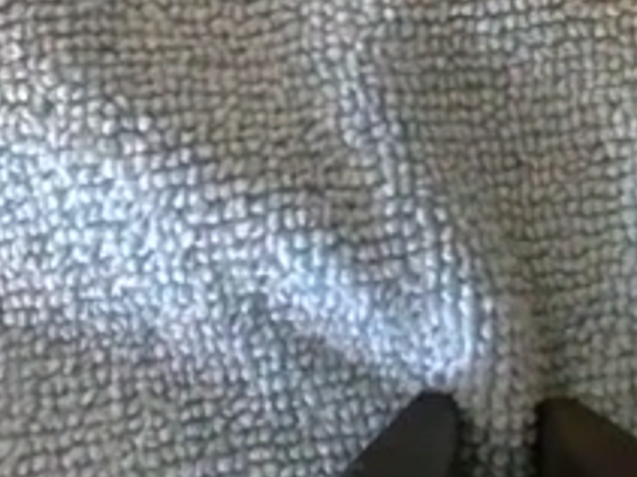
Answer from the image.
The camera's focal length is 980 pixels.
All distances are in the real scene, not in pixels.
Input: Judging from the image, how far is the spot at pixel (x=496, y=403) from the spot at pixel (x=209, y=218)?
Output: ~3cm
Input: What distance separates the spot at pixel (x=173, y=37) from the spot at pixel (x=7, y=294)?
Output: About 3cm apart.
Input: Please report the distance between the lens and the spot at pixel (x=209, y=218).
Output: Approximately 10cm.
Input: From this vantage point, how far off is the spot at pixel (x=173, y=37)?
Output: The spot at pixel (x=173, y=37) sits about 11cm away.
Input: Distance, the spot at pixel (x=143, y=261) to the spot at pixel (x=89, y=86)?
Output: Estimated: 2cm.
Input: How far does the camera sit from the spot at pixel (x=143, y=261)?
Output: It's roughly 10cm from the lens.
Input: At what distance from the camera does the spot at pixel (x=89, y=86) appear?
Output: About 10cm.
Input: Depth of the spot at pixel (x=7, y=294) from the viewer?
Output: Maybe 10cm.
